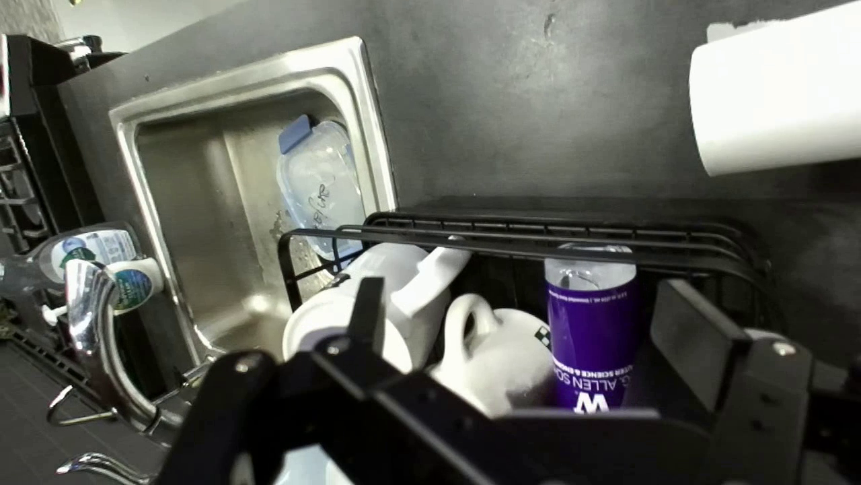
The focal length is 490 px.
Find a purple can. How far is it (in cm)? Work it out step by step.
Pixel: (592, 317)
Edge pixels: (550, 336), (640, 330)
Size in pixels = √((640 − 550)² + (336 − 330)²) = 90 px
True size ≈ 4.8 cm
Depth = focal length × true size / size in pixels = 490 × 4.8 / 90 = 26.1 cm
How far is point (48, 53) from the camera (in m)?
0.829
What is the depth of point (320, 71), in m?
0.455
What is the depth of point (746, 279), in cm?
21.0
